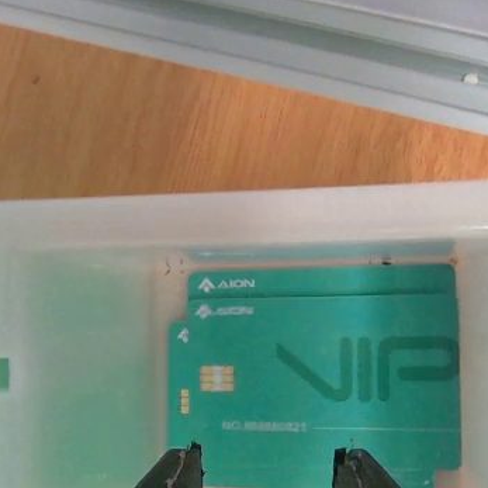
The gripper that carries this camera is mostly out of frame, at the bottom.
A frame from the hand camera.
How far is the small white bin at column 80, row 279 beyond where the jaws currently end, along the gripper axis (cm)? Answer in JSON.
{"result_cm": 4.6}

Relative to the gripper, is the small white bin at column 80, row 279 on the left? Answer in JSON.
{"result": true}

